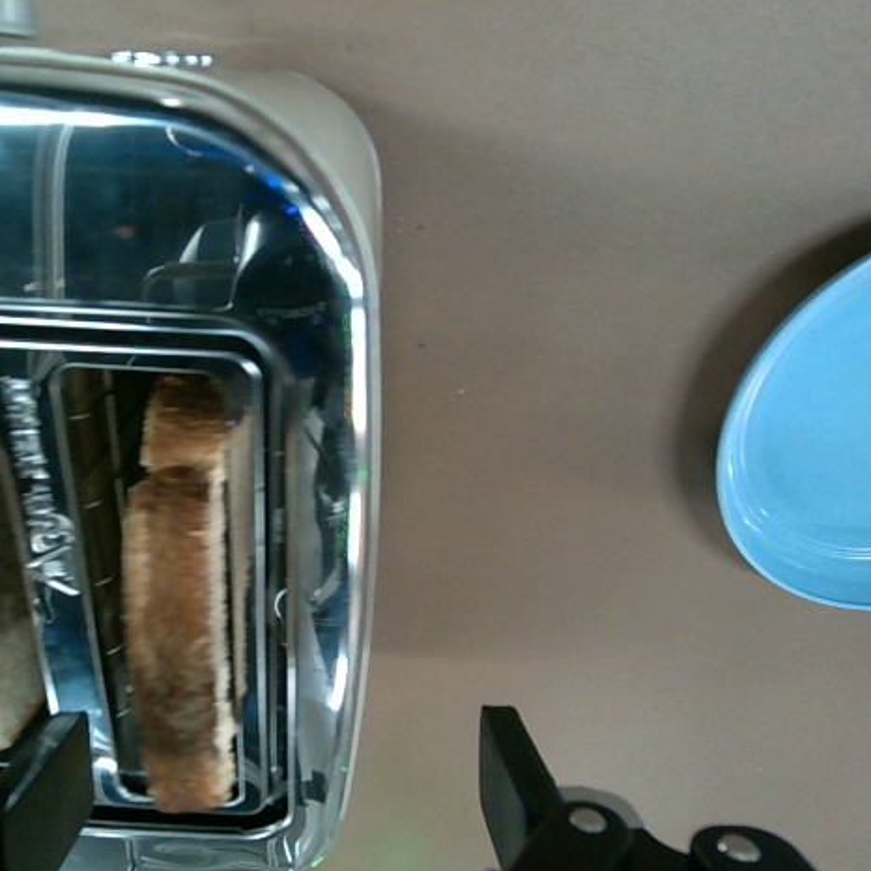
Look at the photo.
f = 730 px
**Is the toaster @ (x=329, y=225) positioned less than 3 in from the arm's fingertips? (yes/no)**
no

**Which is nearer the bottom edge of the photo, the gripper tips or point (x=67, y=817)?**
point (x=67, y=817)

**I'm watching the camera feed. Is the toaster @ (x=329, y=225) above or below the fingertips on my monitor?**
above

